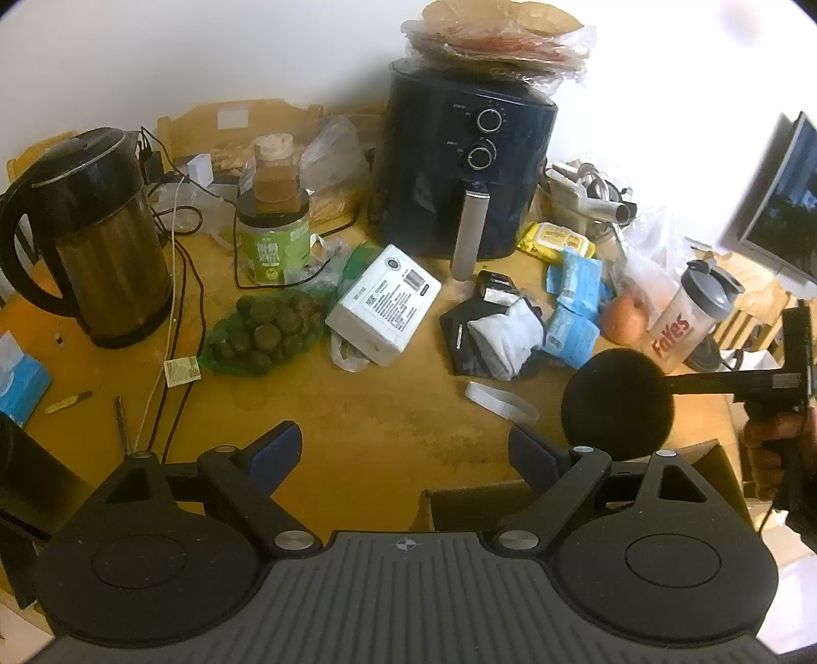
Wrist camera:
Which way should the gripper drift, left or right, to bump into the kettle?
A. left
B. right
A. left
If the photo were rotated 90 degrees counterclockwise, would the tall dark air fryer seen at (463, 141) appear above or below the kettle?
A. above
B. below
A. above
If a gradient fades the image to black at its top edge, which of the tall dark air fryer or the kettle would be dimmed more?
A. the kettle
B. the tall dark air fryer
B. the tall dark air fryer
